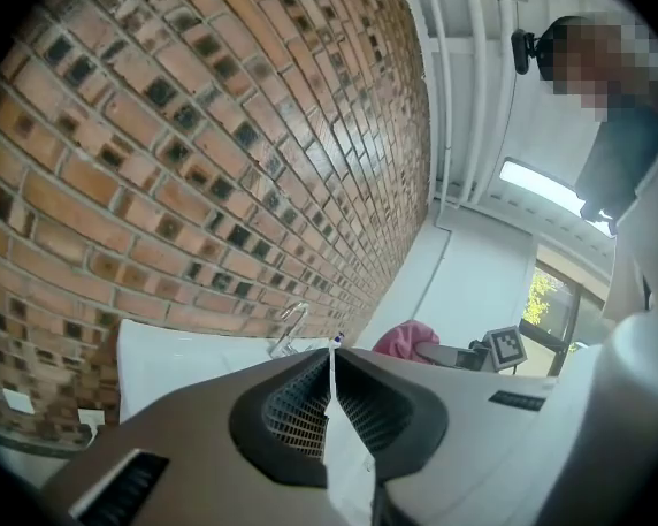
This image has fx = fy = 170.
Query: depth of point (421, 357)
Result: Around 10.0 inches
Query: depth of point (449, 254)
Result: Around 66.3 inches
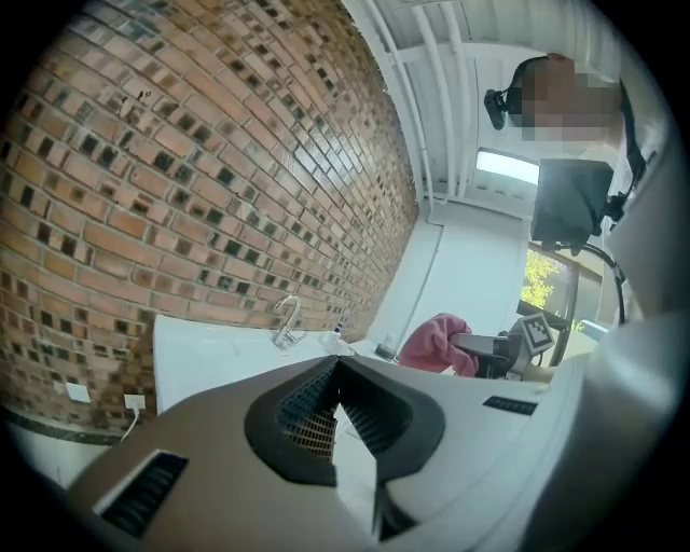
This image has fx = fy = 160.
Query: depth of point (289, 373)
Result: Around 3.1 inches
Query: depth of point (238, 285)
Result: Around 21.2 inches
